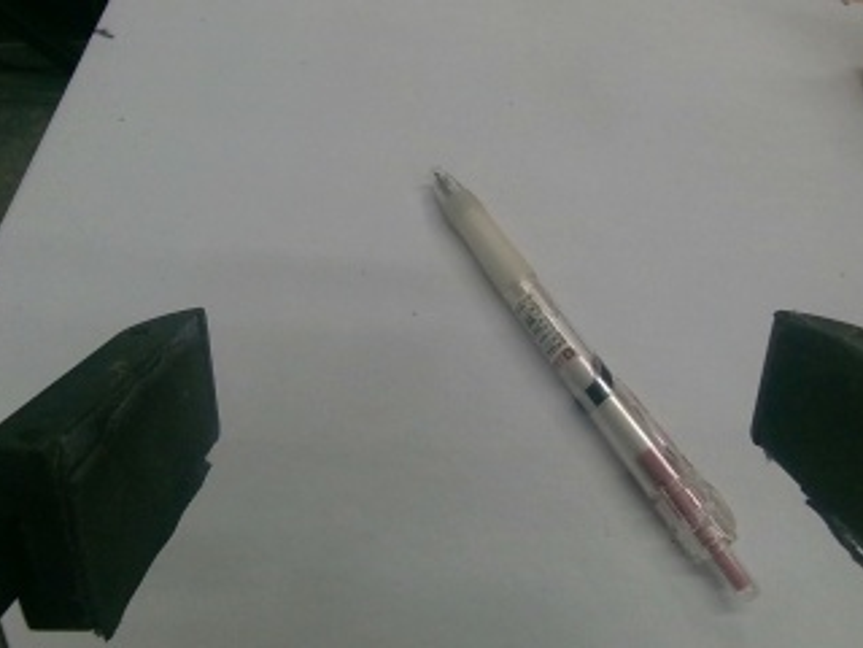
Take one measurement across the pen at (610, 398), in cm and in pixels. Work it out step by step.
Physical size ≈ 15.0 cm
Edge pixels: (444, 171), (753, 593)
Apparent size = √((753 − 444)² + (593 − 171)²) = 523 px
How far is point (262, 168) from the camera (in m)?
0.200
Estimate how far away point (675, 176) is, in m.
0.237
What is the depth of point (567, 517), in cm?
14.5
